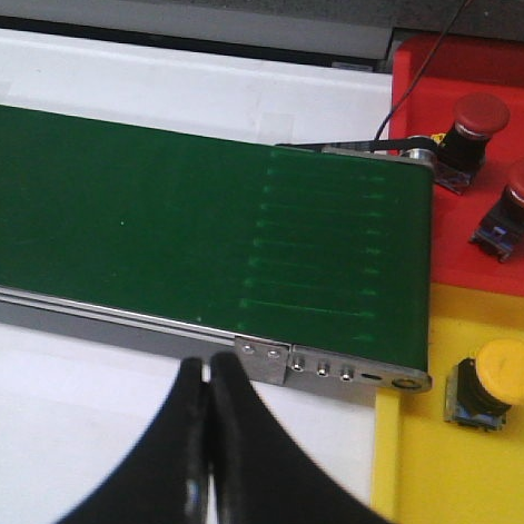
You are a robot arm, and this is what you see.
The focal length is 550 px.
**If a crop mistakenly cut the part of the adjoining yellow tray @ column 444, row 474 out of the photo, which half was kept, right or left?**
Left.

**Which vertical edge of the picture, left or right, is nearest to the red button @ column 481, row 112?**
Right.

